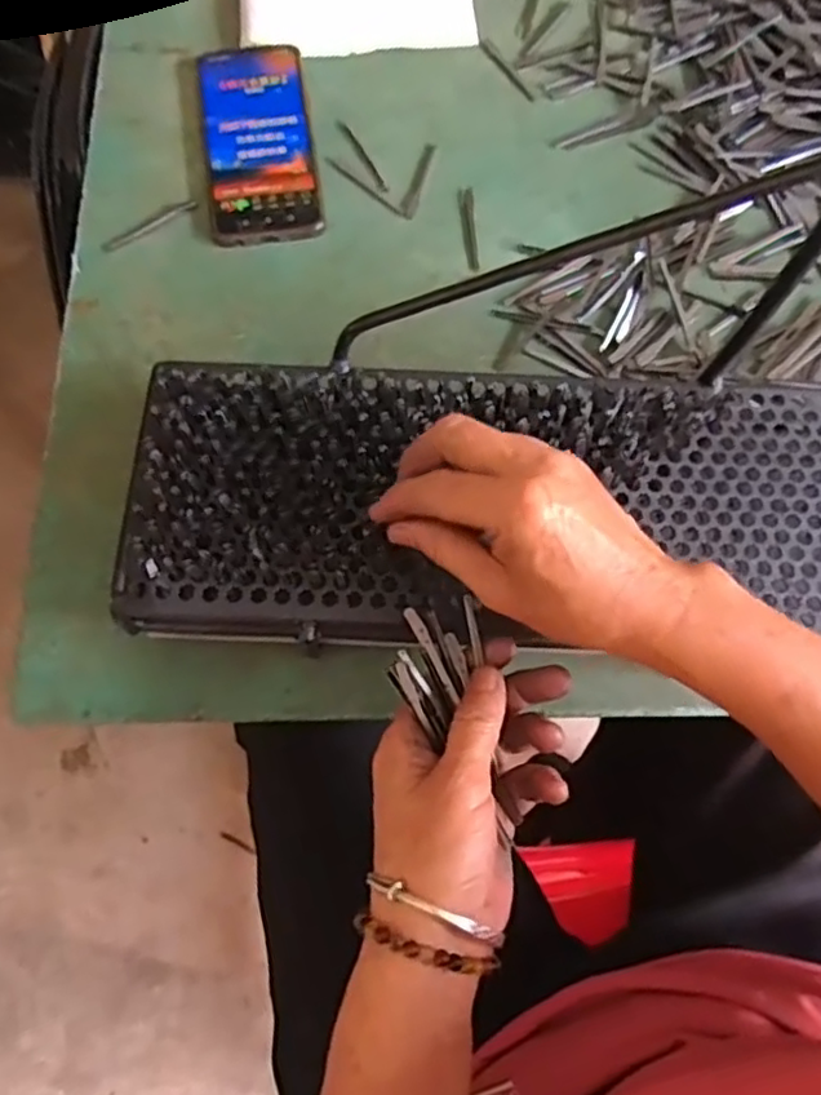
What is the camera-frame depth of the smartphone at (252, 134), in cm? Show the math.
Edge pixels: (247, 47), (272, 241)
Real size parallel to the image plane ≈ 13.7 cm
Size in the image = √((272 − 247)² + (241 − 47)²) = 196 px
Focal length ≈ 770 px
Depth = focal length × real size / size in the image = 770 × 13.7 / 196 = 53.8 cm
